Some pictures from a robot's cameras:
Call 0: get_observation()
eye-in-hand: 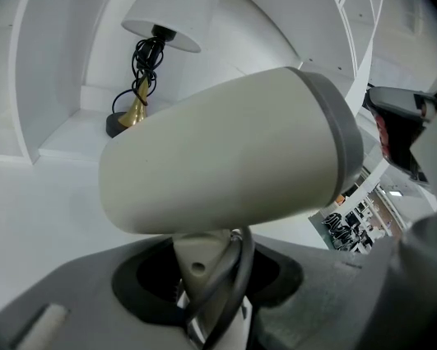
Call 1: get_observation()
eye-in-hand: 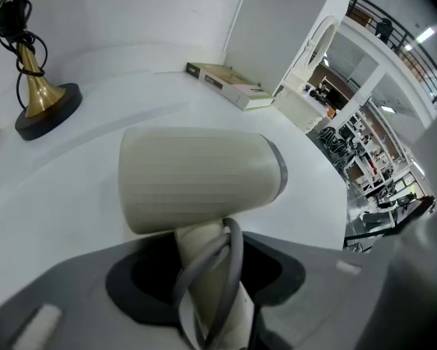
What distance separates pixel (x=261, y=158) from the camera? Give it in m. 0.09
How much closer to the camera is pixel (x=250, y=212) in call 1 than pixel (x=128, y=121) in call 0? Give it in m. 0.07
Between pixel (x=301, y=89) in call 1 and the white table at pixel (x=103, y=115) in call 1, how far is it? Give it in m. 1.29
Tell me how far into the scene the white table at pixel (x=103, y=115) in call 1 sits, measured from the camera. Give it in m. 0.12
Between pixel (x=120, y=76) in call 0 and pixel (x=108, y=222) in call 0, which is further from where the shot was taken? pixel (x=120, y=76) in call 0
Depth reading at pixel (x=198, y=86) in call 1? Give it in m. 0.27
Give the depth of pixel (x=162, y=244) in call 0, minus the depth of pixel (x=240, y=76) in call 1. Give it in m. -0.26
